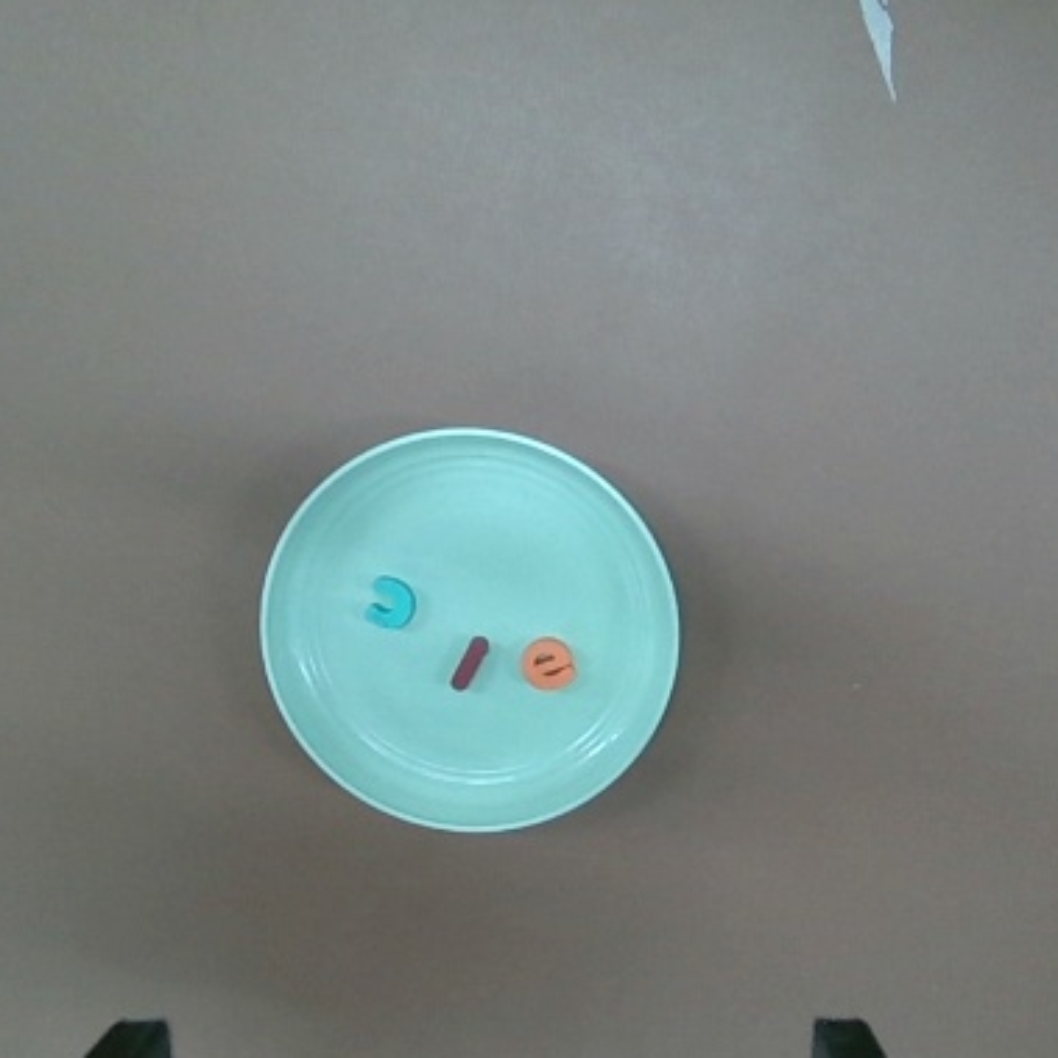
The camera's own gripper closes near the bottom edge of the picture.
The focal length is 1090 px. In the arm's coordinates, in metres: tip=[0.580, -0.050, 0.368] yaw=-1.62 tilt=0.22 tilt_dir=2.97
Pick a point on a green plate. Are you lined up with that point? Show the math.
Green plate: pixel (515, 545)
Where the gripper would land: (561, 534)
Error right in the image ~ -0.022 m
Error up in the image ~ -0.005 m
Image right, in the arm's axes = (cos(yaw), sin(yaw)) = (cos(-1.62), sin(-1.62)) = (-0.049, -0.999)
Image up, in the arm's axes = (-sin(yaw), cos(yaw)) = (0.999, -0.049)
Move = error right * image right + error up * image up = -0.022 * (-0.049, -0.999) + (-0.005) * (0.999, -0.049) = (-0.004, 0.022) m
Target = tip + move = (0.580, -0.050) + (-0.004, 0.022) = (0.576, -0.028) m
Length of the move = sqrt((-0.004)**2 + 0.022**2) = 0.022 m
Lined up (within 0.02 m)? 0.022 >= 0.02, so no
